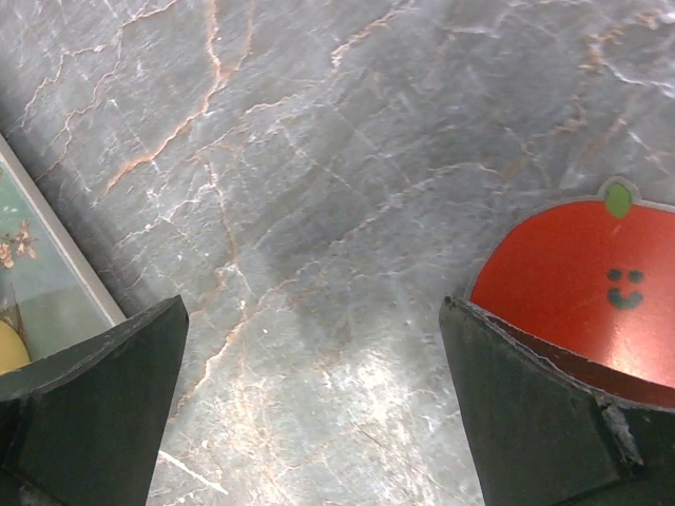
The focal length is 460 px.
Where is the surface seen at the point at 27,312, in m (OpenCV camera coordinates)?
(-0.163, 0.031, 0.230)

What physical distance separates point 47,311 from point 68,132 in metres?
0.091

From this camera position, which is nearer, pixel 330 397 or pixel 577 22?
pixel 577 22

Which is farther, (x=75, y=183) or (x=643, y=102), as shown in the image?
(x=75, y=183)

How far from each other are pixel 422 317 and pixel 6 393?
0.121 meters

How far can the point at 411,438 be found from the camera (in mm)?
164

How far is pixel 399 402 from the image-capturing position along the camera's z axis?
16.5cm

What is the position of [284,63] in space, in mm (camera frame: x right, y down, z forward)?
(-20, -71, 169)

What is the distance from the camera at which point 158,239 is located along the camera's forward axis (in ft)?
0.655

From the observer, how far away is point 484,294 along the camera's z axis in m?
0.150

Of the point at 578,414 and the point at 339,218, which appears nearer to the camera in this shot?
the point at 578,414

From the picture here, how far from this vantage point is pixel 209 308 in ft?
0.631

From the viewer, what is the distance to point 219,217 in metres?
0.186

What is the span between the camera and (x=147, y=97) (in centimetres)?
19.5

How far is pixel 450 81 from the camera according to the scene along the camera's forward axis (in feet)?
0.486

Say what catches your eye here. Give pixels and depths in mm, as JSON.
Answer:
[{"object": "red smiley coaster", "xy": [633, 295], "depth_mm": 135}]

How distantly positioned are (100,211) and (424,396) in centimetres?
16.7

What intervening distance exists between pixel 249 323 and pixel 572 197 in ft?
0.408
